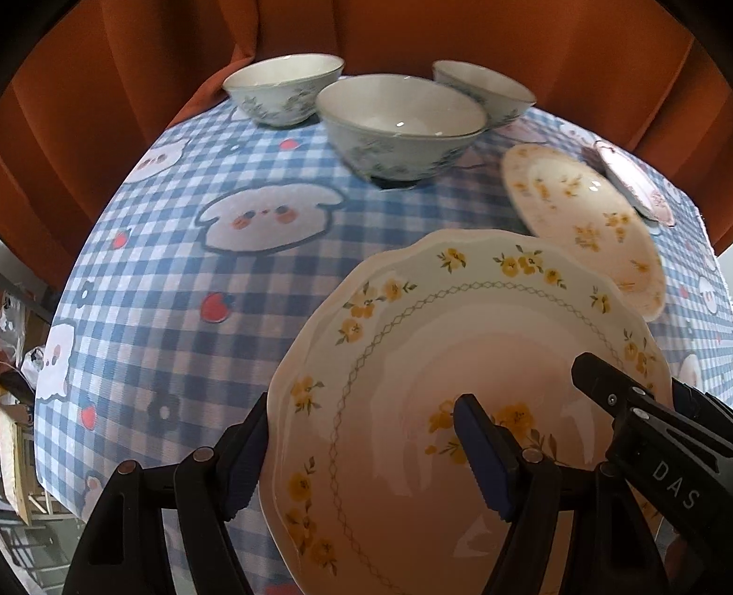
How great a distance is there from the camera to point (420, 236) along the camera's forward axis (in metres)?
0.203

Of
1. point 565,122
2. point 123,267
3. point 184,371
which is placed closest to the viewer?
point 184,371

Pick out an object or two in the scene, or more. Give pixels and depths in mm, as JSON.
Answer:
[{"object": "checked tablecloth", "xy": [177, 255], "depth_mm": 190}, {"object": "scalloped plate", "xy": [474, 352], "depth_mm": 138}]

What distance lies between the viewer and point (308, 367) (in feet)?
0.356

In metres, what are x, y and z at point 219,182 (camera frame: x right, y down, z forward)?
(-0.136, -0.109, 0.230)

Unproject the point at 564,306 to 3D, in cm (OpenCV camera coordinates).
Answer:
(11.4, 0.3, 13.8)

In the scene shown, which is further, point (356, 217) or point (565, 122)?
point (565, 122)

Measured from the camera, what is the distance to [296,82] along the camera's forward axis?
198 millimetres

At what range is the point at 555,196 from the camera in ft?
0.758

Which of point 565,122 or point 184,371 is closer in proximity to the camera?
point 184,371

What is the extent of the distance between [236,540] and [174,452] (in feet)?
0.208

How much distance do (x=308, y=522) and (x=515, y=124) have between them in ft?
1.568

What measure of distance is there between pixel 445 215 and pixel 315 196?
104 millimetres

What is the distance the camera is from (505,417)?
123 millimetres

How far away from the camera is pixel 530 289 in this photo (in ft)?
0.472

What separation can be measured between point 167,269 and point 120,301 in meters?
0.052

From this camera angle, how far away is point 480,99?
0.747 feet

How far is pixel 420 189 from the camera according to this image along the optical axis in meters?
0.229
